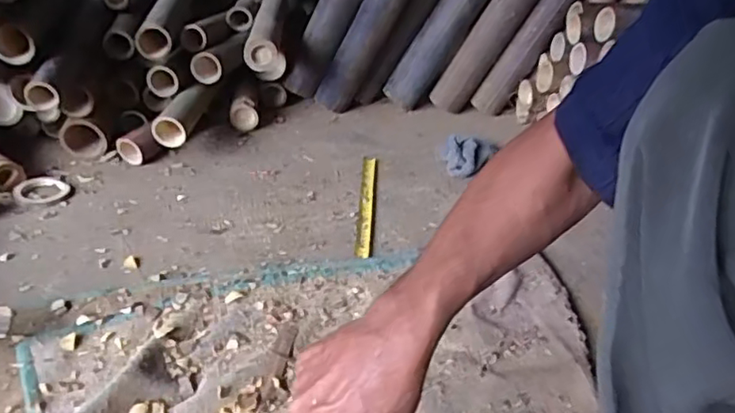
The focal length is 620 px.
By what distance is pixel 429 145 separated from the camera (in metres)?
1.157

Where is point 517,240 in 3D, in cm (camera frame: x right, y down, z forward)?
(10.8, 2.5, 45.0)

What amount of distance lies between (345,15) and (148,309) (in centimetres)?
70.2

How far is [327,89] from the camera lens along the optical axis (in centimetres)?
124.2

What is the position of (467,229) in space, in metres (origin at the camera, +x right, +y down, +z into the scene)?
(0.073, 0.017, 0.452)

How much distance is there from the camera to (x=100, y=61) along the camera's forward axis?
103.2 centimetres

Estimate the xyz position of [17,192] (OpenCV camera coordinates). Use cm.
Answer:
(-51.6, -2.0, 91.8)

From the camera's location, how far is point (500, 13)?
1.188 metres

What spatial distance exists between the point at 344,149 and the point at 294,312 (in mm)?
448

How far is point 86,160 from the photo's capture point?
1023 mm

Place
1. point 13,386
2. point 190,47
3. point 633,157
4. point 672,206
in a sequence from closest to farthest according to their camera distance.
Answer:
point 672,206 → point 633,157 → point 13,386 → point 190,47

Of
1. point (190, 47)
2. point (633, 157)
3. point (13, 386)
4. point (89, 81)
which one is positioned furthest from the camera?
point (190, 47)

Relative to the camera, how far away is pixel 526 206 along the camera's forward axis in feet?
1.482

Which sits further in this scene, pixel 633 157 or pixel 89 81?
pixel 89 81

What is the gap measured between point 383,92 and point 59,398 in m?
0.865

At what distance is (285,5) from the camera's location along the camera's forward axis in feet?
4.969

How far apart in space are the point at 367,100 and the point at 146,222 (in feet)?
1.854

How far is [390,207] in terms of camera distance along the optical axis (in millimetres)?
993

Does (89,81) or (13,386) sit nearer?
(13,386)

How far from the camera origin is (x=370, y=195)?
1.012 meters

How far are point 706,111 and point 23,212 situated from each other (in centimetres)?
89.0

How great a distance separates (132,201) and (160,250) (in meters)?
0.135

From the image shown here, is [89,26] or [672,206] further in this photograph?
[89,26]
